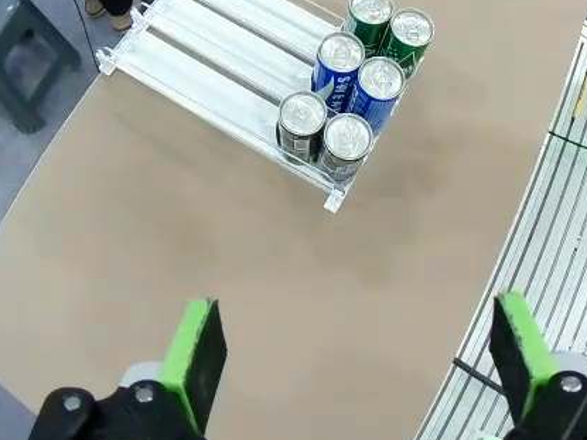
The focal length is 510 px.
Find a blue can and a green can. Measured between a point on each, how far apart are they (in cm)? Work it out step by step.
Blue can: pixel (338, 58), depth ≈ 54.6 cm
Green can: pixel (408, 37), depth ≈ 57.0 cm
Difference in the image plane ≈ 8.3 cm
Depth difference = 57.0 - 54.6 = 2.4 cm
Straight-line distance = √(difference in the image plane² + depth difference²) = √(8.3² + 2.4²) = 8.6 cm
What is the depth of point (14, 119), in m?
1.363
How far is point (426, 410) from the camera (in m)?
0.574
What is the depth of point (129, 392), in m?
0.094
